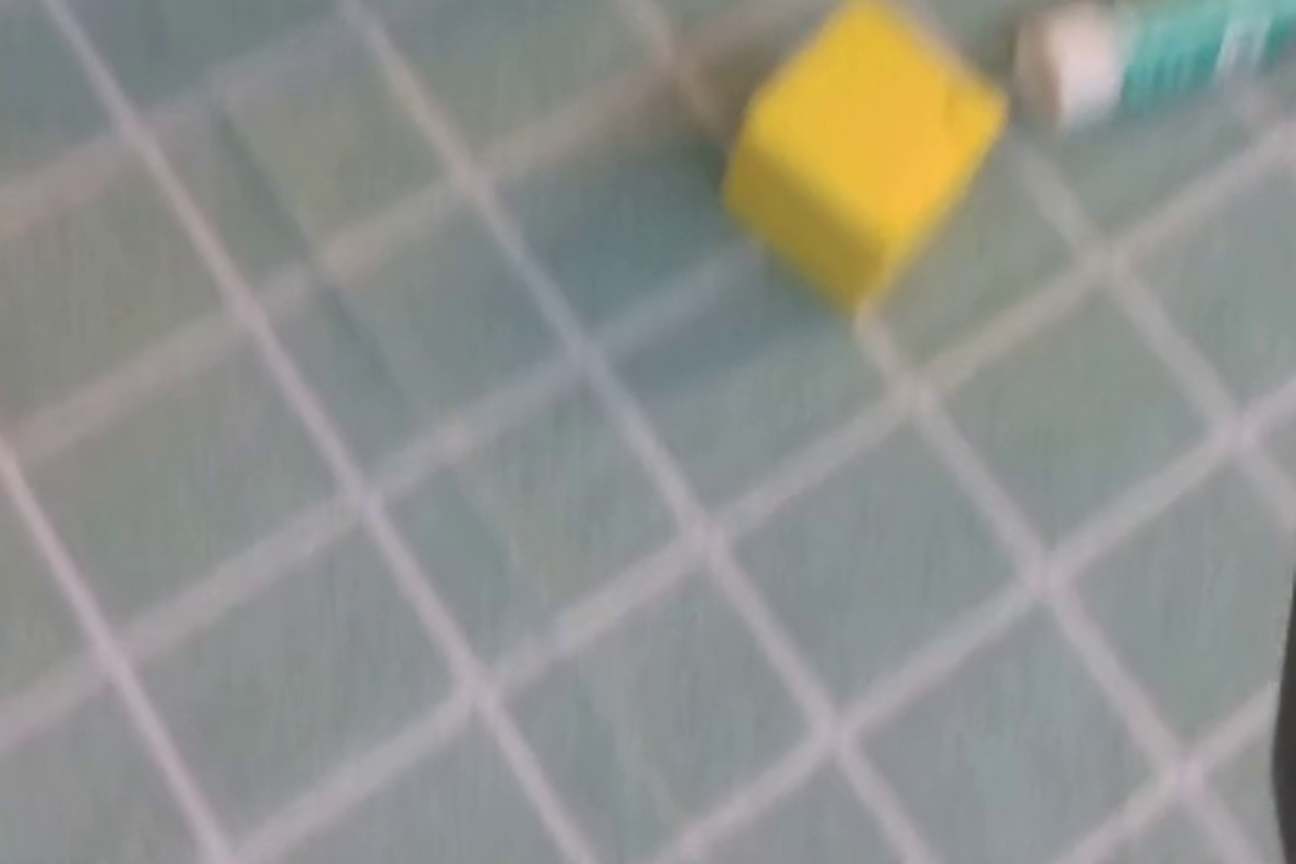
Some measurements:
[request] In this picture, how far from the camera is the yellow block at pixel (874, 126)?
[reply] Approx. 0.341 m.
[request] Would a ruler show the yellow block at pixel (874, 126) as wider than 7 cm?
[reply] No.
